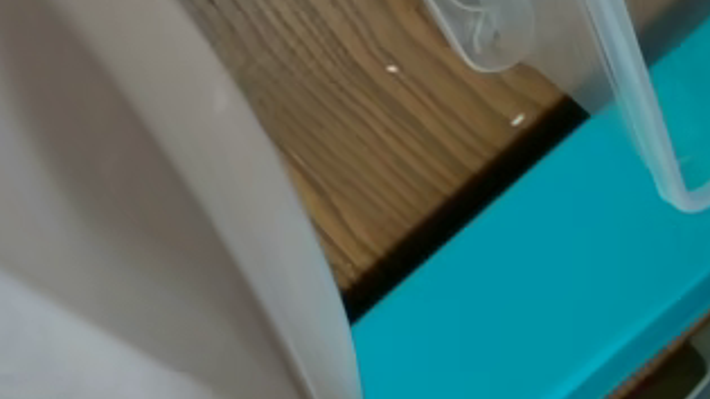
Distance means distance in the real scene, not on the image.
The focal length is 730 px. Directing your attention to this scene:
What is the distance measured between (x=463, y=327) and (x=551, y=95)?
14.5 centimetres

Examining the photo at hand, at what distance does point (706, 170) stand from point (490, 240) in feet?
0.49

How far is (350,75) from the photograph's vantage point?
26.2 centimetres

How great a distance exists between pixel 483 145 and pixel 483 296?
0.11 m

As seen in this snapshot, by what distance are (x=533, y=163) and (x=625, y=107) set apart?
6.93 inches

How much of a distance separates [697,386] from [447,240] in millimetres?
390

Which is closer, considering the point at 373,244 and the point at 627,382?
the point at 373,244

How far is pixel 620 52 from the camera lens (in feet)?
0.52

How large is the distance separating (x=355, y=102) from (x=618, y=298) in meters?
0.31

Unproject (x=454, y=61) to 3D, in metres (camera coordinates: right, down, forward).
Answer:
(0.038, -0.053, 0.284)

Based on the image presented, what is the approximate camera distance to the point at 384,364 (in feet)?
1.26

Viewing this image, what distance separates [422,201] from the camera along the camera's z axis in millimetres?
326

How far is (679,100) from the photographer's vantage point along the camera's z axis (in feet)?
1.26

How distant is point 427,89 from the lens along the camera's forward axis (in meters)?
0.29

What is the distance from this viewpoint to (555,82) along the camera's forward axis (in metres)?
0.32

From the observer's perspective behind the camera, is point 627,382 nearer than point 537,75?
No

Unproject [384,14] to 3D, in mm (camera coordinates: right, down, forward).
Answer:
(10, -64, 253)

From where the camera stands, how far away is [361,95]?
0.886ft

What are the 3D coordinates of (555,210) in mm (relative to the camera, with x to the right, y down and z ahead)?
(104, 6, 381)

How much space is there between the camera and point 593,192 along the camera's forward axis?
0.39 meters
